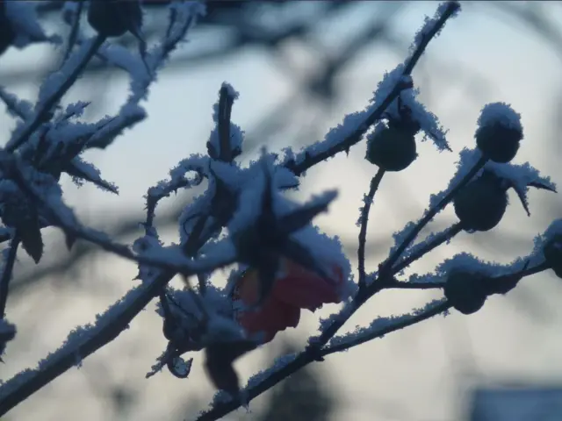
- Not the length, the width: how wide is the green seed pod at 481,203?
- Roughly 0.4 inches
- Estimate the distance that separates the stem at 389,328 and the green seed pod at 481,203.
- Roughly 1.3 inches
